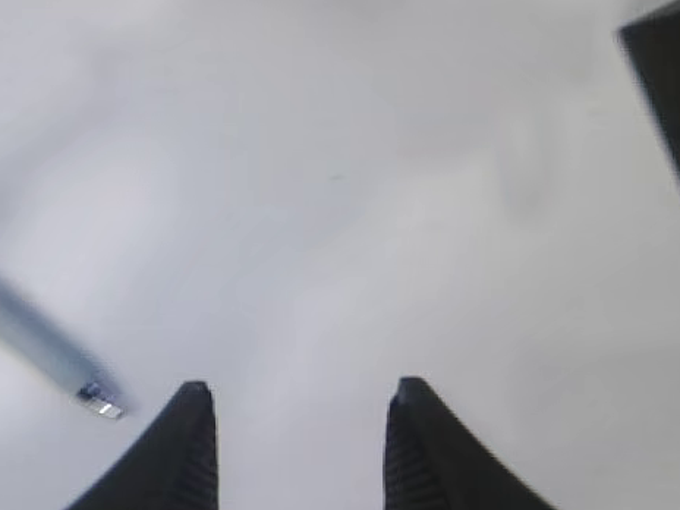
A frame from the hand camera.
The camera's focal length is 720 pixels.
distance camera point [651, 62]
23.8 cm
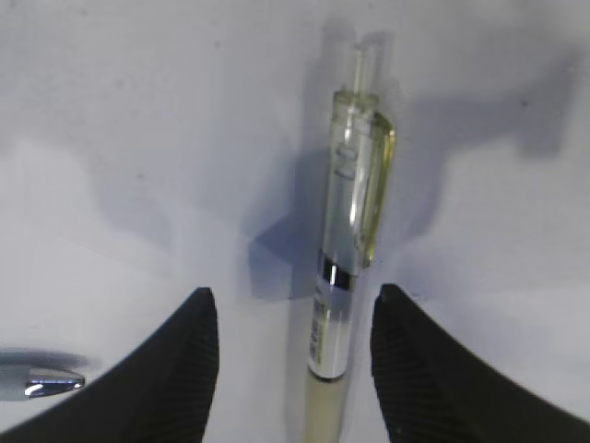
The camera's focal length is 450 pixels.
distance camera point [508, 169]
11.8 cm
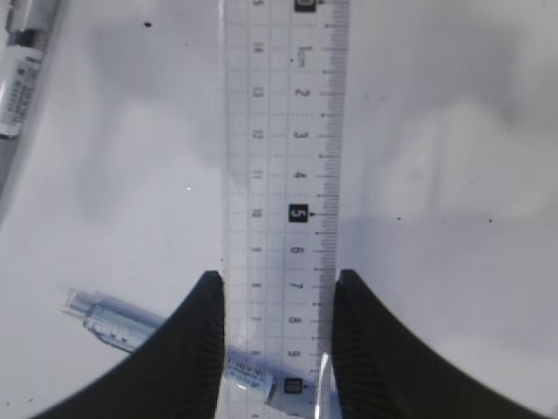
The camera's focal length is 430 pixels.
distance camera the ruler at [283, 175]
10.2 cm
